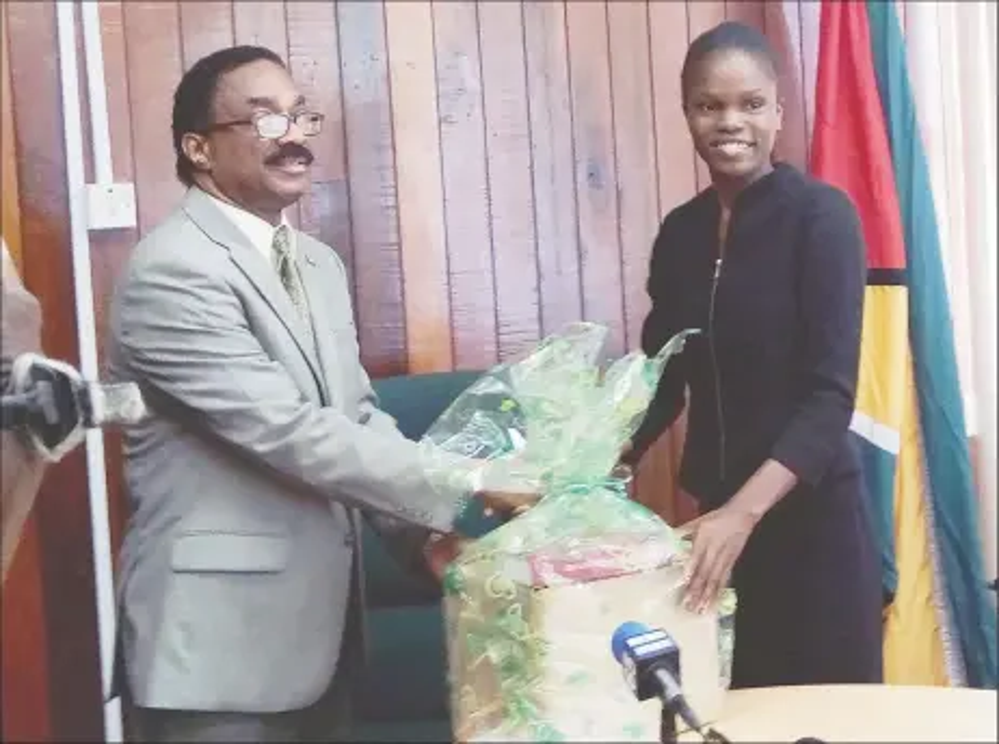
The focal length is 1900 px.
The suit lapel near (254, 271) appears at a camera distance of 2.43 metres.
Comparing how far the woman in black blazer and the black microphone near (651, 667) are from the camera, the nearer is the black microphone.
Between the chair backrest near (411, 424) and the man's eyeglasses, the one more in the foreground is the man's eyeglasses.
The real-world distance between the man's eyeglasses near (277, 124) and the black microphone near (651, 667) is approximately 1.01 metres.
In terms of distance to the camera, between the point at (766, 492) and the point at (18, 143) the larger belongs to the point at (18, 143).
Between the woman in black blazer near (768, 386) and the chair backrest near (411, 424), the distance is 0.64 metres.
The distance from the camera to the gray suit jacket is 2.43 metres.
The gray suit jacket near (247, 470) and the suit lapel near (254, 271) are 0.25 metres apart.
